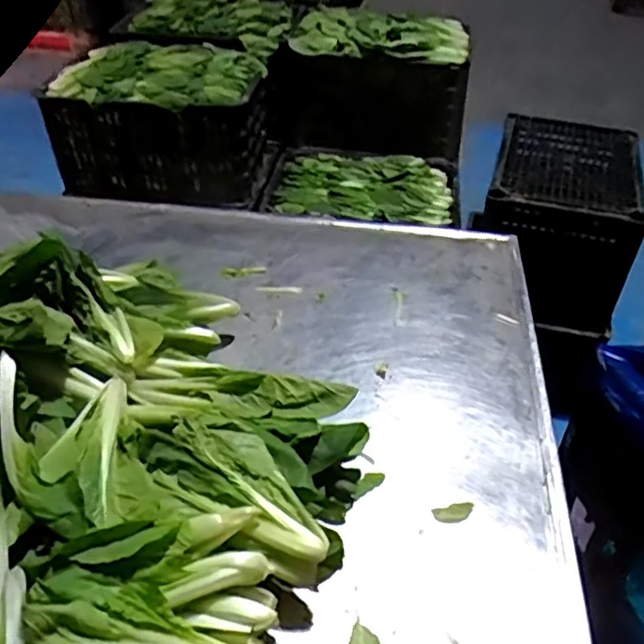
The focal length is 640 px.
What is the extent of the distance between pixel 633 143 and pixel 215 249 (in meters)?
0.919

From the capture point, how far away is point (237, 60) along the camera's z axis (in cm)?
145.7

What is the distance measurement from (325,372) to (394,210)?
0.864m

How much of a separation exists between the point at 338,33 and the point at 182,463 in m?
1.326

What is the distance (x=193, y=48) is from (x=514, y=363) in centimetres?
122.5

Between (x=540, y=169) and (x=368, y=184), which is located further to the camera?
(x=368, y=184)

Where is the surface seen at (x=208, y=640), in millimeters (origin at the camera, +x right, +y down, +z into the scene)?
(-66, 187, 380)

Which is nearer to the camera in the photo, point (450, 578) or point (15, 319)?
point (450, 578)

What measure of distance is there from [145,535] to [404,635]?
18.2 cm

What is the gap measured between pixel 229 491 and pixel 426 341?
0.275m

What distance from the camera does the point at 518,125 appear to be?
1.423 meters

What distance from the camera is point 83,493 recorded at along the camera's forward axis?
427 mm

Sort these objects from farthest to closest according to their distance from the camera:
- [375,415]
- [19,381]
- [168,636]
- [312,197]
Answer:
[312,197] → [375,415] → [19,381] → [168,636]

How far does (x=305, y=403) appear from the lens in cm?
52.5

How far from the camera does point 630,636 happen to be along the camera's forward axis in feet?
3.065

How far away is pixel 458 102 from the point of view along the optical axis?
56.41 inches

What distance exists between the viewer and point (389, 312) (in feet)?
2.181

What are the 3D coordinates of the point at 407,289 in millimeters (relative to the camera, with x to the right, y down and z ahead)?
(91, -35, 689)

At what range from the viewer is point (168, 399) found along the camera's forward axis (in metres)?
0.528

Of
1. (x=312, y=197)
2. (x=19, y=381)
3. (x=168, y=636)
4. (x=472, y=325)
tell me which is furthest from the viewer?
(x=312, y=197)

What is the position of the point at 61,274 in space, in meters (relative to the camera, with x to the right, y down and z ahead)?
(-0.230, -0.042, 0.570)

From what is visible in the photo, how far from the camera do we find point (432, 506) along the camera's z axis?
500 millimetres

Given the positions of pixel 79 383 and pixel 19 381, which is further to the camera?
pixel 79 383
